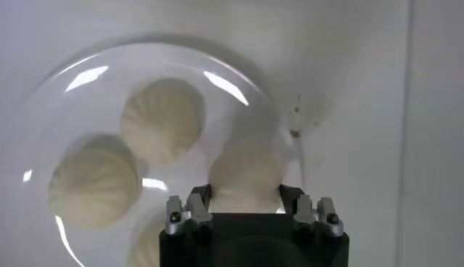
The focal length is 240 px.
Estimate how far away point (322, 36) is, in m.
0.330
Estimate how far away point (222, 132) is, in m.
0.294
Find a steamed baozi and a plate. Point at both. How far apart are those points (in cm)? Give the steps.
Steamed baozi: at (162, 120), depth ≈ 27.6 cm
Plate: at (54, 94), depth ≈ 25.4 cm
Difference across the image ≈ 11.3 cm
Depth difference = 27.6 − 25.4 = 2.2 cm
Total distance = √(difference across the image² + depth difference²) = √(11.3² + 2.2²) = 11.5 cm
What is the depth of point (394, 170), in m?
0.340
